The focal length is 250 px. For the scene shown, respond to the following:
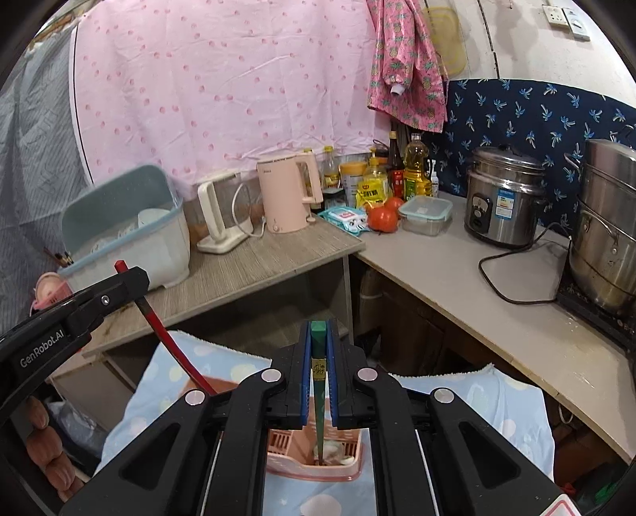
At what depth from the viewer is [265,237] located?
2.440 feet

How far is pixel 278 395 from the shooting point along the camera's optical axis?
70 mm

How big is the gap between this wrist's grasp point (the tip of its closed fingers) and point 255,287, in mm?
429

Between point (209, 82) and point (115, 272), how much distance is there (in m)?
0.626

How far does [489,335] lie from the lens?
1.131ft

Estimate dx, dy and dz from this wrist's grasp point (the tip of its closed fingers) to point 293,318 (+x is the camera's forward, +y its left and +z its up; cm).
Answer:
(78.8, 10.1, -15.9)

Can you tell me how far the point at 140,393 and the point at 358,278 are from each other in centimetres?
73.5

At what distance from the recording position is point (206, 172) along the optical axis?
0.693 m

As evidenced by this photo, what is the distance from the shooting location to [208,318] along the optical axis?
94.6 cm

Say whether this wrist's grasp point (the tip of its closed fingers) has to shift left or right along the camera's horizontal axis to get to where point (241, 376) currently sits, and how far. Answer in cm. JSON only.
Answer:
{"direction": "left", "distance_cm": 13.2}

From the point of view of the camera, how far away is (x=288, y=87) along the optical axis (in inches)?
27.42

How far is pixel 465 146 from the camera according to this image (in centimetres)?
78.0

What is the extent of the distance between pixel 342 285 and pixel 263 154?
517 mm

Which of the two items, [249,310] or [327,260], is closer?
[327,260]

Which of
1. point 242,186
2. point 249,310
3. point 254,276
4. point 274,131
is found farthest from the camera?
point 249,310

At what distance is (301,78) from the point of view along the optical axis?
0.701 m

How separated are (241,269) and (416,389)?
47.4 cm

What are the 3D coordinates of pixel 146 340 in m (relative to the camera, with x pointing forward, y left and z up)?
(0.564, 0.504, -0.213)

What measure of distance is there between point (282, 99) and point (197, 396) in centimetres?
90.4

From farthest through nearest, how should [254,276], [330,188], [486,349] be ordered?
1. [330,188]
2. [254,276]
3. [486,349]

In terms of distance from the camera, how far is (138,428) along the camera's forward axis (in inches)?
10.83

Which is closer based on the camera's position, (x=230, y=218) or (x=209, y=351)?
(x=209, y=351)

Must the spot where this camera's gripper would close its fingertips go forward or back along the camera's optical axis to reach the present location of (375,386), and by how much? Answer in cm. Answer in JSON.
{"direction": "back", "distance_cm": 6.2}

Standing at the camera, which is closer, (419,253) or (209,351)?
(209,351)

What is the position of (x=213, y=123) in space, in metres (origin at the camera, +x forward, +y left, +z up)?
(0.636, 0.340, 0.459)

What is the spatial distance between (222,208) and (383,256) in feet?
1.545

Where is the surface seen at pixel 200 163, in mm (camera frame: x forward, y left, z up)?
(671, 381, 330)
